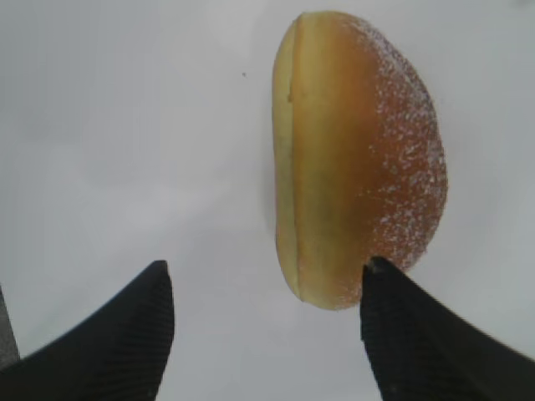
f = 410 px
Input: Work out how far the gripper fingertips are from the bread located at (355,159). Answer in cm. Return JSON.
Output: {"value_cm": 4.4}
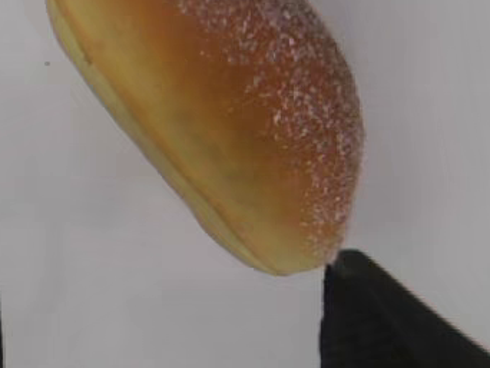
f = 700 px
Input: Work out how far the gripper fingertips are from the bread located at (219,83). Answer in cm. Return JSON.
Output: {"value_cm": 6.5}
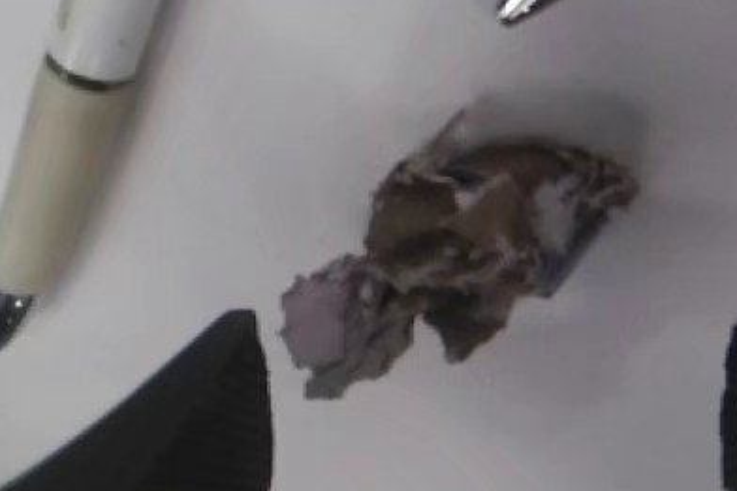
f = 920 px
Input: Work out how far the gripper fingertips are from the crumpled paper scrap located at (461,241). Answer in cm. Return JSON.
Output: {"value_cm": 1.3}
